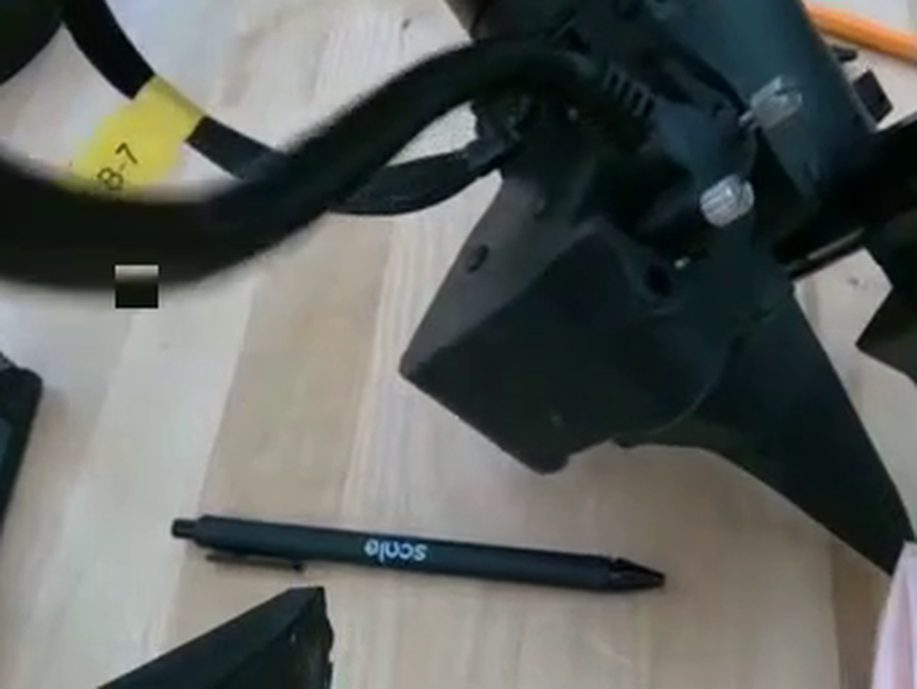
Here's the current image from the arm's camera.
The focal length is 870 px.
The forward distance from the fingertips along the gripper's axis to the black pen located at (411,548) is 0.12 m.
To grasp the black pen located at (411,548), the jaws have to slide left.
